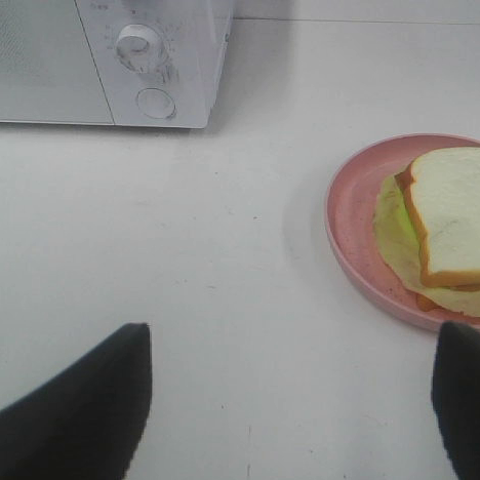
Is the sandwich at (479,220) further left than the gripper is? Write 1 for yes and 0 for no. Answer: 0
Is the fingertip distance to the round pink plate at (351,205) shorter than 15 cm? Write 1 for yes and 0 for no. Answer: 0
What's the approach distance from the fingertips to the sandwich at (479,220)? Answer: Roughly 27 cm.
